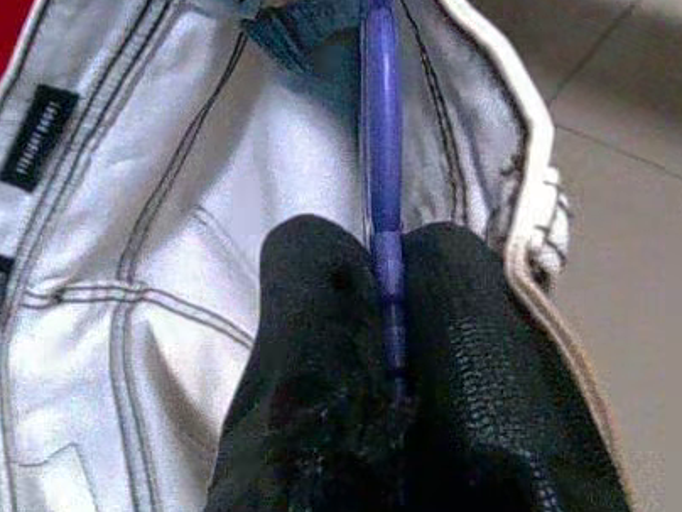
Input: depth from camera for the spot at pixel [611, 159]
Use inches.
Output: Depth: 34.7 in.
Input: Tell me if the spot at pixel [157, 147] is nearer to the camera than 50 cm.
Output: yep
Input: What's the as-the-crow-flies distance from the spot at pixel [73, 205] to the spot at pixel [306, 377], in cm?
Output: It's about 17.5 cm.
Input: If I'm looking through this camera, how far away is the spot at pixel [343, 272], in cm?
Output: Close to 8.1 cm.
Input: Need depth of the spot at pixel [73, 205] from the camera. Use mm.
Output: Estimated at 217 mm.
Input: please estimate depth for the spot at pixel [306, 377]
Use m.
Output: The spot at pixel [306, 377] sits about 0.065 m away.
